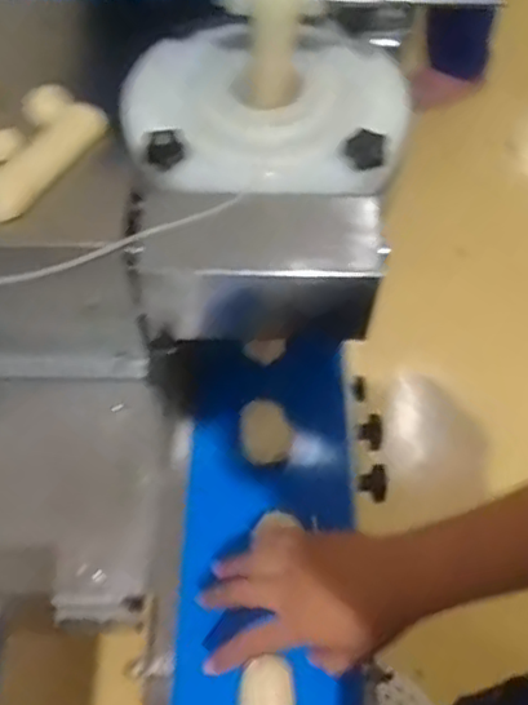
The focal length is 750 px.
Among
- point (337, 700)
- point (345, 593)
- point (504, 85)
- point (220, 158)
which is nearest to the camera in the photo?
point (345, 593)

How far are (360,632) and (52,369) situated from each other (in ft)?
1.459

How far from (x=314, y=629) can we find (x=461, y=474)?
4.048 feet

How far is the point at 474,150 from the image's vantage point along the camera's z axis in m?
2.124

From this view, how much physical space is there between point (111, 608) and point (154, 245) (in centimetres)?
32.5

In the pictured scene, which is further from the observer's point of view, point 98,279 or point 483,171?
point 483,171

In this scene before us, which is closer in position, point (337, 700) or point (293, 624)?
point (293, 624)

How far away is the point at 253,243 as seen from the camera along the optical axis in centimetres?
63.0

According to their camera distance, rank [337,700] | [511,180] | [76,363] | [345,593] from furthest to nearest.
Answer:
[511,180], [76,363], [337,700], [345,593]

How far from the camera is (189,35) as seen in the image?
2.388 feet

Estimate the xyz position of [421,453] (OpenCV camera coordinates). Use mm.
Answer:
(350, 224, 1698)

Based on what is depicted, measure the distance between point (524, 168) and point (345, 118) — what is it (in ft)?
5.334

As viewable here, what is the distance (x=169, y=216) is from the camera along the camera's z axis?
684 millimetres

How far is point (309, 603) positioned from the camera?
52.7 centimetres

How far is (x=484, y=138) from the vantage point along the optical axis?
208.6 cm

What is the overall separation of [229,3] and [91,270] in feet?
0.858

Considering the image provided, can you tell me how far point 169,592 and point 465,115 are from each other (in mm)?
1761

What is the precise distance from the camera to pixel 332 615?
0.517 m

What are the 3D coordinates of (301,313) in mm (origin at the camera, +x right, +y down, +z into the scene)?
(32, -34, 648)

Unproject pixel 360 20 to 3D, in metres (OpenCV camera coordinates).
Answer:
(0.099, -0.339, 0.749)

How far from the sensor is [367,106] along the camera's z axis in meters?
0.689

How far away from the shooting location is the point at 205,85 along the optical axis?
2.266 ft

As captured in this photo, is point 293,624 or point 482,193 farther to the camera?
point 482,193
